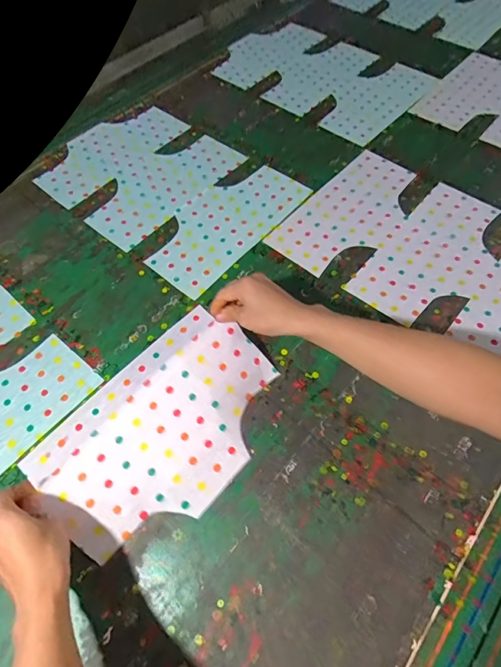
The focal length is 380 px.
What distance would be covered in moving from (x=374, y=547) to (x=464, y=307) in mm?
376

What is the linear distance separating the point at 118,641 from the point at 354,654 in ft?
0.818

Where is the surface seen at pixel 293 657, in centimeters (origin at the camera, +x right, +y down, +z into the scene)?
(4.5, 33.8, 39.8)

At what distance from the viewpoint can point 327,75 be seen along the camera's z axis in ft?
3.038

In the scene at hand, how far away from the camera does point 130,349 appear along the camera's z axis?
1.898 ft

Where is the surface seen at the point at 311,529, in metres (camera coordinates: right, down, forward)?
(0.072, 0.235, 0.457)

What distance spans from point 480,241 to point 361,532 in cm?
52.0

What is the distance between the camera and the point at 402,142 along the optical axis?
0.780 m

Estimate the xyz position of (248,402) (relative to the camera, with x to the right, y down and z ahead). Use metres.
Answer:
(-0.003, 0.096, 0.526)

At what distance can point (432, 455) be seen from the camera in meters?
0.491

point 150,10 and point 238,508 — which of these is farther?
point 150,10

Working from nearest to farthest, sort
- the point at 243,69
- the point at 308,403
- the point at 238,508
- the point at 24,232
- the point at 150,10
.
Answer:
the point at 238,508 → the point at 308,403 → the point at 24,232 → the point at 243,69 → the point at 150,10

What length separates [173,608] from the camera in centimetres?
41.9

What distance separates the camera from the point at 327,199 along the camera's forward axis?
717 millimetres

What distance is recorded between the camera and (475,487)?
47.1 cm

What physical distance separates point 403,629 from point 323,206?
0.633 m

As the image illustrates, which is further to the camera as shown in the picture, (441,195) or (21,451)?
(441,195)

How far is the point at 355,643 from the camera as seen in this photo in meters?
0.403

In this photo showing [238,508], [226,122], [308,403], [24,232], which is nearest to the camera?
[238,508]

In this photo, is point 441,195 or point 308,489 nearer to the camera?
point 308,489

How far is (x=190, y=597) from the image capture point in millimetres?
423

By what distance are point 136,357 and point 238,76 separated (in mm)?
770

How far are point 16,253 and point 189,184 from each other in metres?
0.341
